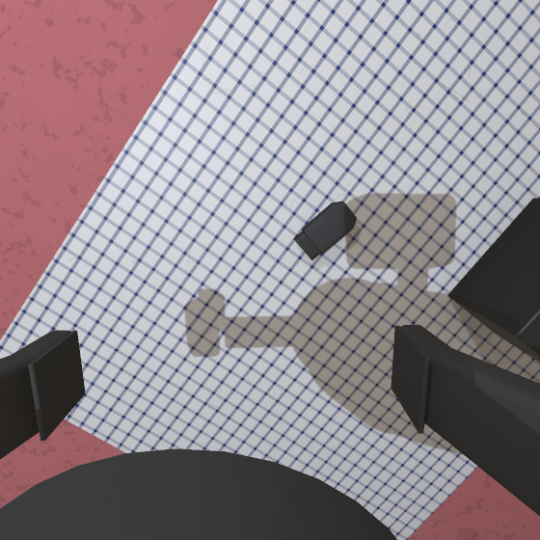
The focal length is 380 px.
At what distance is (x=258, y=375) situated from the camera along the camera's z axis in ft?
0.910

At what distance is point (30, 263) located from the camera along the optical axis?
0.249 m

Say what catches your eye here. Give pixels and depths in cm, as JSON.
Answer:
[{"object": "plug", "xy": [326, 229], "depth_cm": 24.3}]

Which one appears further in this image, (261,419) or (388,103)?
(261,419)

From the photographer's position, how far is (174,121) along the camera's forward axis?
232 mm

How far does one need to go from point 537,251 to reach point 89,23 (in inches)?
11.62

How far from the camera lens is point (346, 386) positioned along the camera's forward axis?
0.284 metres

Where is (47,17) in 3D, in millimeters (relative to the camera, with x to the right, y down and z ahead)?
(-128, -145, 216)

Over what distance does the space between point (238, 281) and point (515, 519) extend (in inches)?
12.60

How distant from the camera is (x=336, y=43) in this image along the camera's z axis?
22.7cm

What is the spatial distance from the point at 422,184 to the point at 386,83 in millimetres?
68

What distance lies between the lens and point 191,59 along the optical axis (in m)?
0.225

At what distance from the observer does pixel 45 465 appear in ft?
0.939

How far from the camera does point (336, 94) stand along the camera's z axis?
234 mm

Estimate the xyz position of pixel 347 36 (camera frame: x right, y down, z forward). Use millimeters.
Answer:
(47, -141, 227)

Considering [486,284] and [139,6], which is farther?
[486,284]

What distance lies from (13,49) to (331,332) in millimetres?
265

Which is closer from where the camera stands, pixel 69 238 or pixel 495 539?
pixel 69 238
